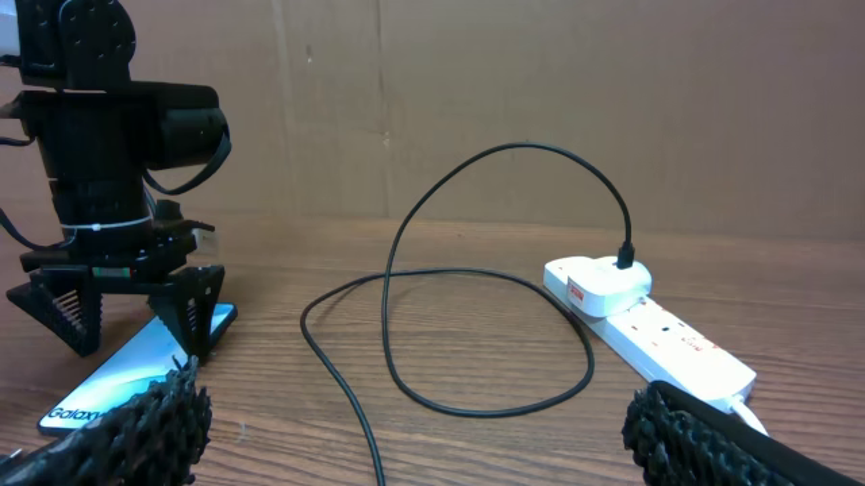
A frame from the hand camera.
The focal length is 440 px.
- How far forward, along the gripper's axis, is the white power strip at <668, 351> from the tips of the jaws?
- Roughly 19.6 centimetres ahead of the tips.
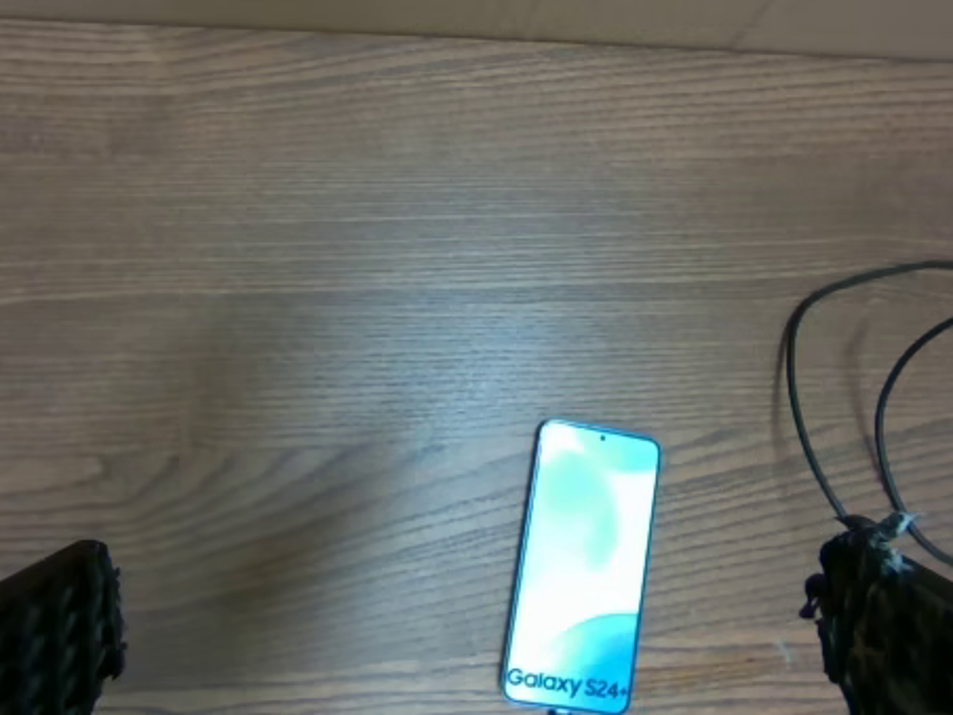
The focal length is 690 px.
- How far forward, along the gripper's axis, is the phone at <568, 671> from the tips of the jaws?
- Roughly 19.0 centimetres ahead of the tips.
